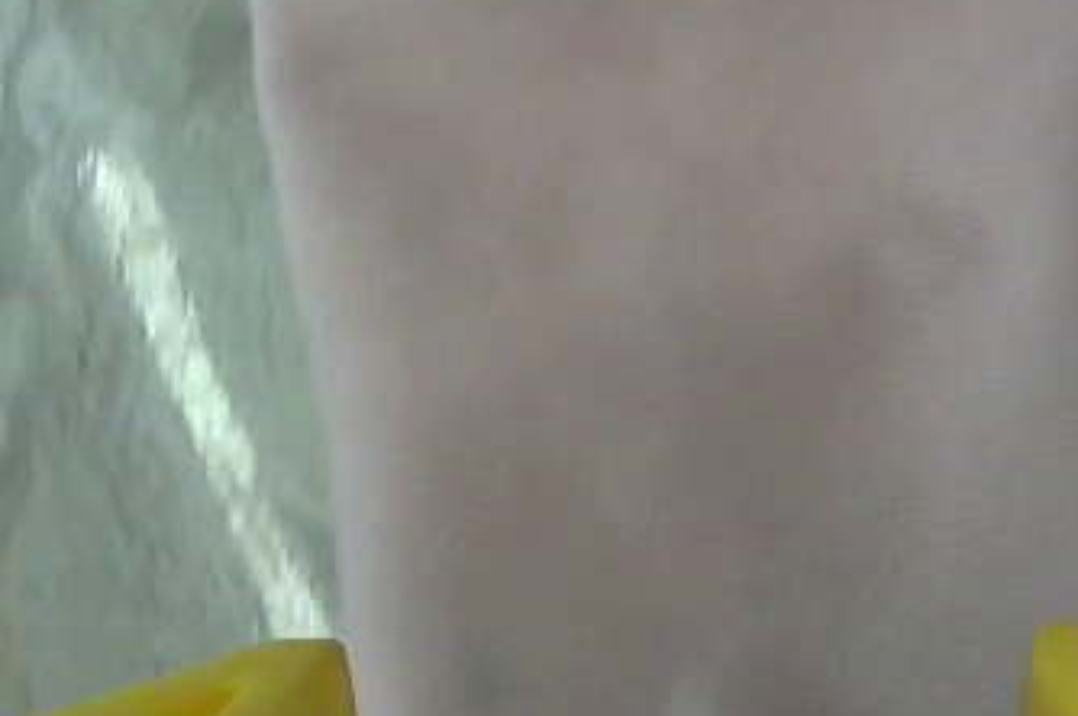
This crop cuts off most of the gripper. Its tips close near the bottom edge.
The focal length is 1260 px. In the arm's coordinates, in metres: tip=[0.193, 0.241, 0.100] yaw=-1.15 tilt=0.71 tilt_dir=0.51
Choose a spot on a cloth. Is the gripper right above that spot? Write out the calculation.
Cloth: at (963, 69)
Spot straight below the gripper: (732, 633)
Gap right in the picture ≈ 0.034 m
Gap up in the picture ≈ 0.074 m
Picture right, in the arm's axes = (cos(yaw), sin(yaw)) = (cos(-1.15), sin(-1.15)) = (0.408, -0.913)
Picture up, in the arm's axes = (-sin(yaw), cos(yaw)) = (0.913, 0.408)
Move = gap right × picture right + gap up × picture up = 0.034 × (0.408, -0.913) + 0.074 × (0.913, 0.408) = (0.081, -0.001) m
Target = tip + move = (0.193, 0.241) + (0.081, -0.001) = (0.274, 0.240) m
Distance to move = √(0.081² + (-0.001)²) = 0.081 m
Lined up (within 0.02 m)? 0.081 ≥ 0.02, so no
